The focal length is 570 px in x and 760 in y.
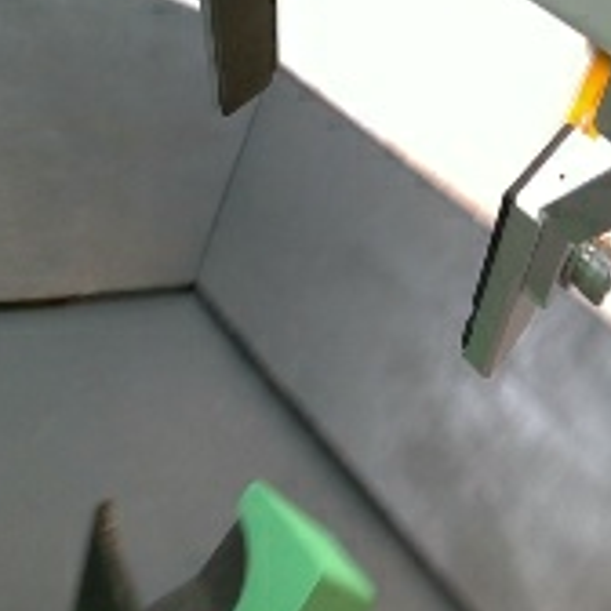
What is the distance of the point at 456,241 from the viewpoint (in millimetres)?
482

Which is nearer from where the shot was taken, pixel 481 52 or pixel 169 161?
pixel 169 161

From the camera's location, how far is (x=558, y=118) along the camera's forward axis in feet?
1.709

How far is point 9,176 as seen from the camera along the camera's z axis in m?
0.402

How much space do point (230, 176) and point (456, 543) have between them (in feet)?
1.082

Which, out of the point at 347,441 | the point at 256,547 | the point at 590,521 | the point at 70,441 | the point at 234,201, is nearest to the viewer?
the point at 256,547

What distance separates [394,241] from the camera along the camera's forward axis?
49.3cm

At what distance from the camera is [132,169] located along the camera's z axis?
1.569 ft

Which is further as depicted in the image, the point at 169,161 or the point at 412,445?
the point at 169,161

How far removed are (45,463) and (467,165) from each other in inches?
17.02

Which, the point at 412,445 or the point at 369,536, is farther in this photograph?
the point at 412,445

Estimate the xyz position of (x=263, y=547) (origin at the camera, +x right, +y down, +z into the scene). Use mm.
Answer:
(-14, 61, 192)

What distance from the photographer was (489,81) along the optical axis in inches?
22.10

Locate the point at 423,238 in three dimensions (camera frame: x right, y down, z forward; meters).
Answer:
(0.102, -0.043, 0.489)

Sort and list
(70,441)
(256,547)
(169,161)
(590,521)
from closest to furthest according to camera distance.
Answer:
(256,547) < (70,441) < (590,521) < (169,161)

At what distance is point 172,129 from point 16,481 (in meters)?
0.283

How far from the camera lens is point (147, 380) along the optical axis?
411 millimetres

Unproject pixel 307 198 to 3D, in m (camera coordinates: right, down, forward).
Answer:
(0.002, -0.075, 0.530)

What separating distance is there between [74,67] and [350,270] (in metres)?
0.252

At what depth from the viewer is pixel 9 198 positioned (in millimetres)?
401

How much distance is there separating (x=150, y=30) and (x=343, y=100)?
23.7cm

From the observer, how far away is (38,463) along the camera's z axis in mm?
319

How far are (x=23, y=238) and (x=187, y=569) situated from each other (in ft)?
0.717
